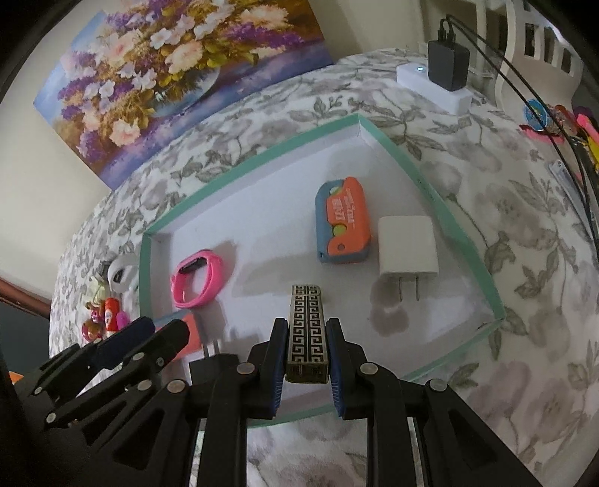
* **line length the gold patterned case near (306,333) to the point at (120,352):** 12 cm.
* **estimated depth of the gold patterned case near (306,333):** 11 cm.
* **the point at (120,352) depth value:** 11 cm.
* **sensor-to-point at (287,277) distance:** 19 cm.
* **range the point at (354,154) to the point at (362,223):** 10 cm.
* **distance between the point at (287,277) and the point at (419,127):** 23 cm.
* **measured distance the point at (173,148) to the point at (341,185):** 37 cm.
